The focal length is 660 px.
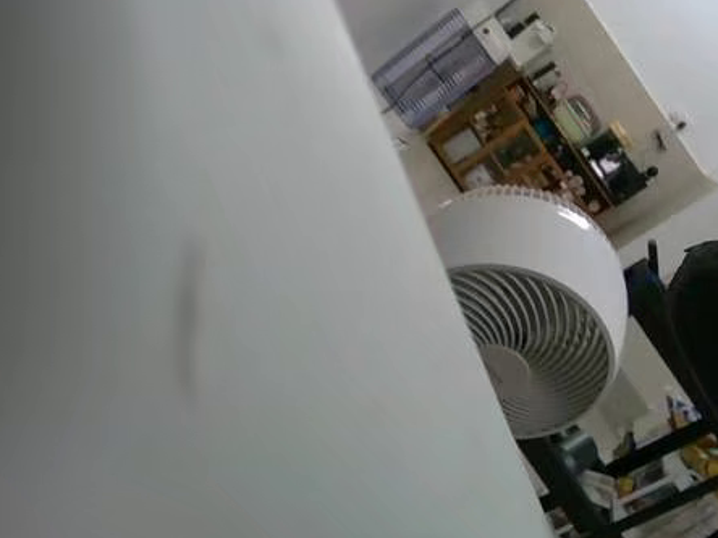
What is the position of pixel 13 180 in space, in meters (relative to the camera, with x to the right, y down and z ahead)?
(-0.043, -0.011, 0.085)

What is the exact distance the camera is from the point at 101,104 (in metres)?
0.088

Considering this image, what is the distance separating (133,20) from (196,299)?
0.042 m

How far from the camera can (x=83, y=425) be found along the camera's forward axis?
0.253ft

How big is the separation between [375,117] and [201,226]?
0.106ft

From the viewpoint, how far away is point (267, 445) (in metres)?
0.077

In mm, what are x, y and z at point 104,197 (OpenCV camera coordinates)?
(-31, -9, 84)

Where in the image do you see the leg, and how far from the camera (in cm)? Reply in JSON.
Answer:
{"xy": [139, 259], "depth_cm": 8.2}

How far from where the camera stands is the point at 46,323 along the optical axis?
0.080 m

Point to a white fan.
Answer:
(534, 323)

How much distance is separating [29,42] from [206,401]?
5.5 cm

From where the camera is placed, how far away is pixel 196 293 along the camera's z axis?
0.267ft

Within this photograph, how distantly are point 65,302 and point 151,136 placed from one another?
24mm

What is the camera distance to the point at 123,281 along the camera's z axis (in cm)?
8.1

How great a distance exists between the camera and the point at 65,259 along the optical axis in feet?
0.268

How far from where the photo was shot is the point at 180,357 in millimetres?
79
